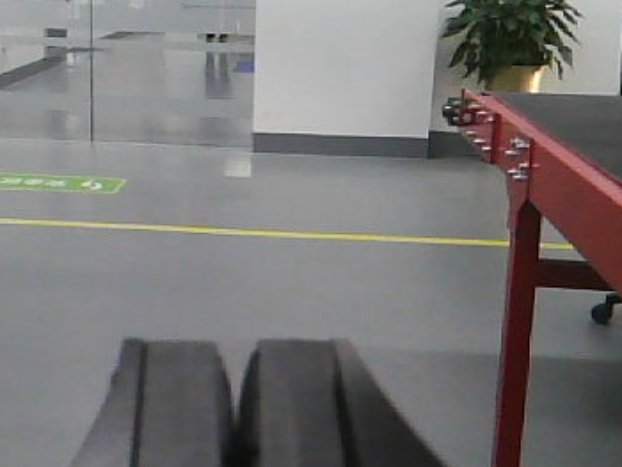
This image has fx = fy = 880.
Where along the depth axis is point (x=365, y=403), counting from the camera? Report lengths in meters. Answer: Approx. 0.103m
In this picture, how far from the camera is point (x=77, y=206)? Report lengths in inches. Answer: Approx. 134.1in
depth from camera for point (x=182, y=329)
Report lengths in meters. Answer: Approx. 2.386m
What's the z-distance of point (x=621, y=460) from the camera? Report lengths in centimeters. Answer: Approx. 190.9cm
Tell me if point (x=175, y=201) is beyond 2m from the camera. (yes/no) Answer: Yes
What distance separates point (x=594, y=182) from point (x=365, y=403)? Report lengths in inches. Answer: Approx. 42.7in
